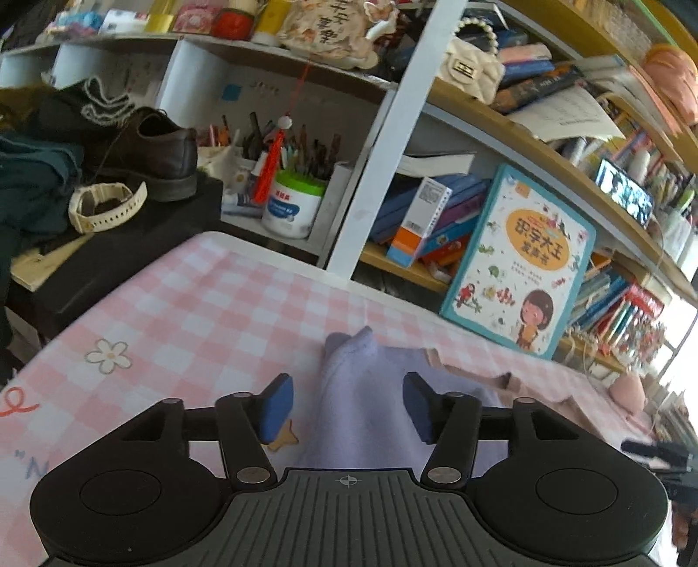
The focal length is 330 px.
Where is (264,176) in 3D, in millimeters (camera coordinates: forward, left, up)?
(463, 132, 191)

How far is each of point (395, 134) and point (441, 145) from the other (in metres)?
0.260

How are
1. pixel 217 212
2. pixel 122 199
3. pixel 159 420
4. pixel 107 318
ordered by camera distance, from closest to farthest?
pixel 159 420, pixel 107 318, pixel 122 199, pixel 217 212

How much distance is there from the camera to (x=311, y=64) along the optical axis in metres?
0.418

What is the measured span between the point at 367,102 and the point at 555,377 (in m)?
0.677

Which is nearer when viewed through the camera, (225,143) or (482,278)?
(482,278)

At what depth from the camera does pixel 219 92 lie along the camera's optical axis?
61.0 centimetres

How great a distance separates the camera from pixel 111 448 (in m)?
0.056

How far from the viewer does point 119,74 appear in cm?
55.9

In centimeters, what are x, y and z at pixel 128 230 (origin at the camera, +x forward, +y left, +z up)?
(28.9, 24.1, 7.6)

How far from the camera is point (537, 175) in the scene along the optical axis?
52.2 cm

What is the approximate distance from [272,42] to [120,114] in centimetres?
25.9

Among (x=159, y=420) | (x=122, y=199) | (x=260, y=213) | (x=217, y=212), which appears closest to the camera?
(x=159, y=420)

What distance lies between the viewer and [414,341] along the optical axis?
0.410 meters

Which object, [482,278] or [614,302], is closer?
[482,278]

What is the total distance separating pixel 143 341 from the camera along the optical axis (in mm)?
228

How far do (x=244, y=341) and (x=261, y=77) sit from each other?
0.656m

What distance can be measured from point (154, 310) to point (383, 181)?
13.14 inches

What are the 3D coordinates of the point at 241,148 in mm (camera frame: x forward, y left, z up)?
(573, 217, 304)

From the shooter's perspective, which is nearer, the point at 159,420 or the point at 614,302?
the point at 159,420

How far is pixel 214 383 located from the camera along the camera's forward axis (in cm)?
23.0

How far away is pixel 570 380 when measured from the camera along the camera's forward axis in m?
0.498

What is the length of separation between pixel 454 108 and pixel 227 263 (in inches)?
16.95
